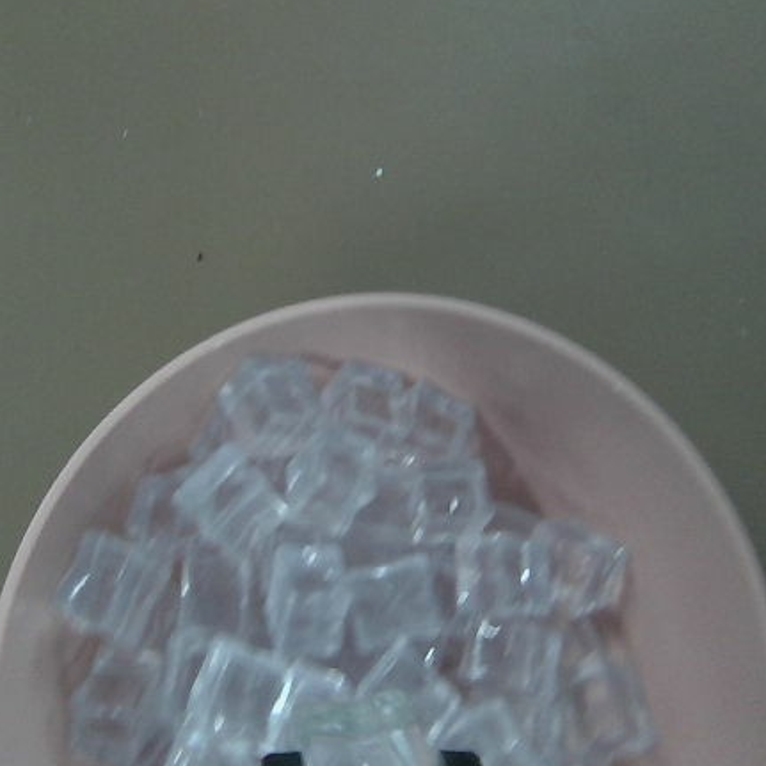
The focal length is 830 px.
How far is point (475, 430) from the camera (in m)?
0.266
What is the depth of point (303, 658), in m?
0.235
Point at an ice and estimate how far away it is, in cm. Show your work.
Pixel: (306, 598)
Edges: (307, 546), (307, 656)
Apparent size = 656 - 546 = 110 px
Physical size: about 3.1 cm
Depth = focal length * physical size / apparent size = 830 * 3.1 / 110 = 23.4 cm
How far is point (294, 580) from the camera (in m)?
0.238
